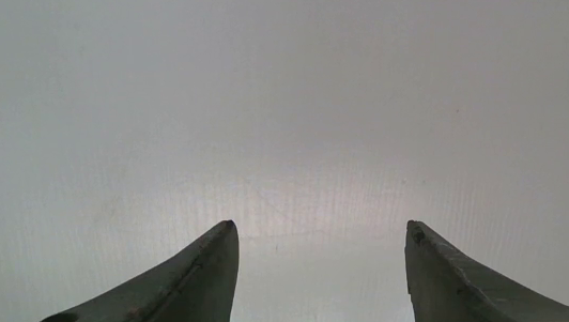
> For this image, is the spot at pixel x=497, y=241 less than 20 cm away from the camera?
No
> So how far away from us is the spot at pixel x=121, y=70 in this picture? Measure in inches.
9.0 in
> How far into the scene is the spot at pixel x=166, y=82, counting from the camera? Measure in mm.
236 mm
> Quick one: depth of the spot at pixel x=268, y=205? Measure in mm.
275 mm
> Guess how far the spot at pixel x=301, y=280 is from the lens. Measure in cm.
30.1 cm
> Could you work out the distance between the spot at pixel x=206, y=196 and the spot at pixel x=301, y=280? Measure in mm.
89 mm
